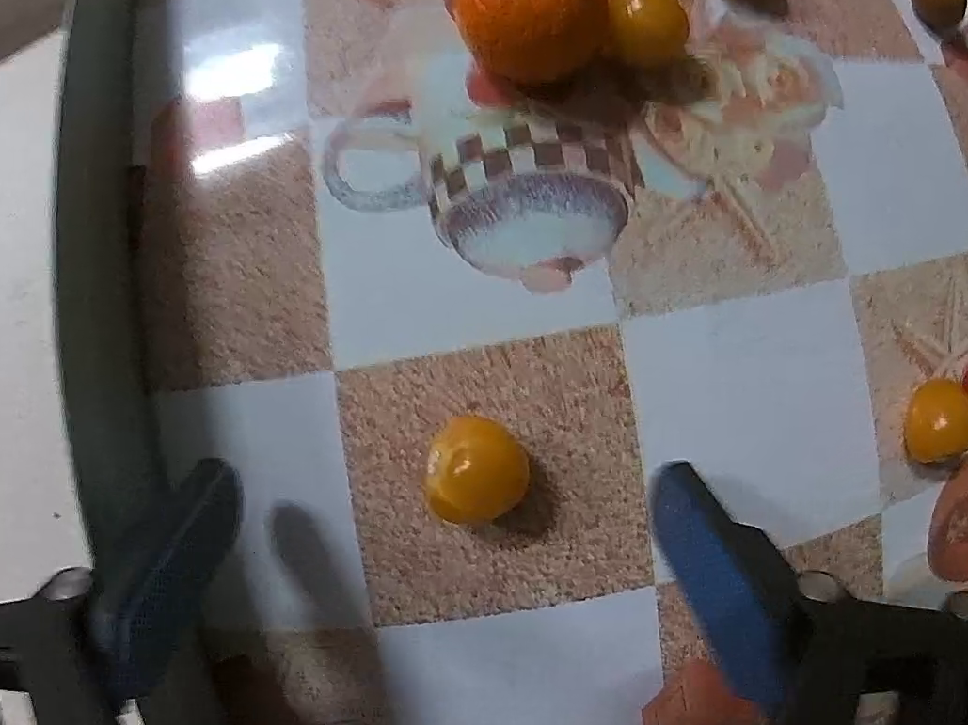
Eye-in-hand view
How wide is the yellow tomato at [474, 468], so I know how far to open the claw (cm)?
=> 2.0 cm
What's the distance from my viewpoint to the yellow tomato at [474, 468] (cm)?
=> 10.8 cm
